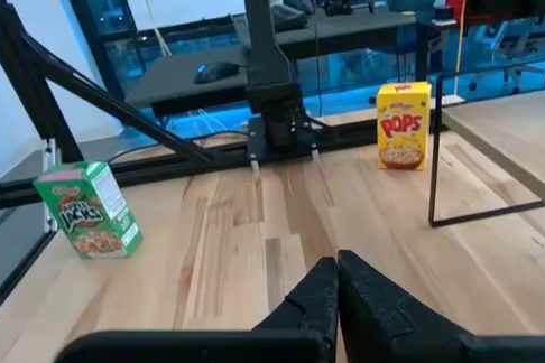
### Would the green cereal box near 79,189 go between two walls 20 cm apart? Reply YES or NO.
YES

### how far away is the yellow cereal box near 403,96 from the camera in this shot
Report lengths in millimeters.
506 mm

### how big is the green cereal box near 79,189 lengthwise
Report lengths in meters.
0.131 m

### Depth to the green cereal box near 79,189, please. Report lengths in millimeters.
409 mm

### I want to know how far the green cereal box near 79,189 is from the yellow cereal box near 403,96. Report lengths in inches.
16.8 in

